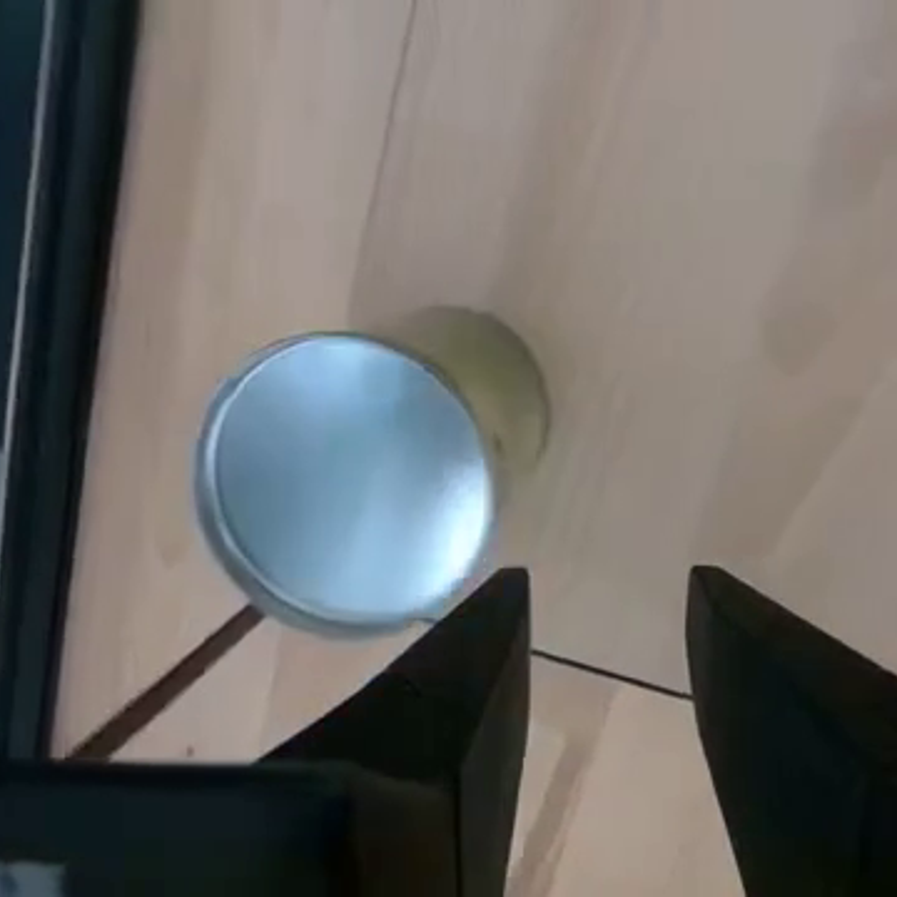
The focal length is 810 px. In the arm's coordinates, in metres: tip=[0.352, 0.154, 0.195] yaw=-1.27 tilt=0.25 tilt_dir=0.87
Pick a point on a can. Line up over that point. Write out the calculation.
Can: at (352, 482)
Going straight down, the gripper lands at: (632, 450)
Gap right in the picture ≈ -0.057 m
Gap up in the picture ≈ 0.005 m (measured in the arm's xy plane; from this camera angle, the point appears below the landing spot)
Picture right, in the arm's axes = (cos(yaw), sin(yaw)) = (cos(-1.27), sin(-1.27)) = (0.296, -0.955)
Picture up, in the arm's axes = (-sin(yaw), cos(yaw)) = (0.955, 0.296)
Move = gap right × picture right + gap up × picture up = -0.057 × (0.296, -0.955) + 0.005 × (0.955, 0.296) = (-0.012, 0.056) m
New position = tip + move = (0.352, 0.154) + (-0.012, 0.056) = (0.340, 0.210) m
Distance to move = √((-0.012)² + 0.056²) = 0.057 m
Lined up to begin with (within 0.02 m)? 0.057 ≥ 0.02, so no
